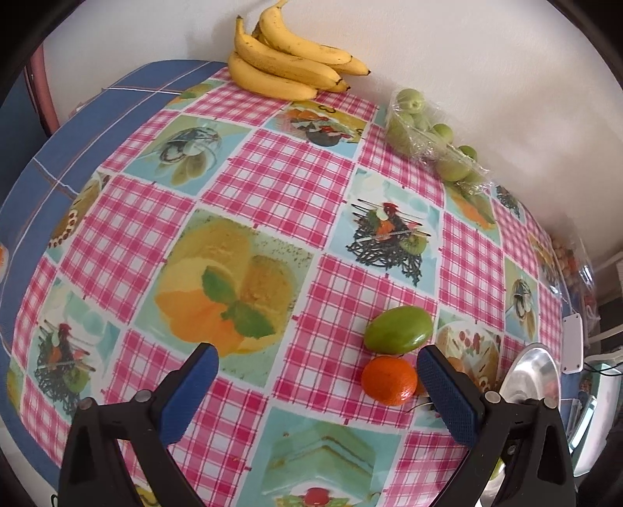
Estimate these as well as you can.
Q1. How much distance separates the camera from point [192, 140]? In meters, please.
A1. 0.218 meters or so.

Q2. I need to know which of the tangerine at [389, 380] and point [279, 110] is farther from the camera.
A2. point [279, 110]

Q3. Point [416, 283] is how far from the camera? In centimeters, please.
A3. Close to 21.6 centimeters.

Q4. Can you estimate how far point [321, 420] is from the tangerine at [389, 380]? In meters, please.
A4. Roughly 0.060 meters.

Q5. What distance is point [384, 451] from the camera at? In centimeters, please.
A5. 15.4 centimeters, roughly.

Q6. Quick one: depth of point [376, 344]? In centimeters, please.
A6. 16.7 centimeters, roughly.

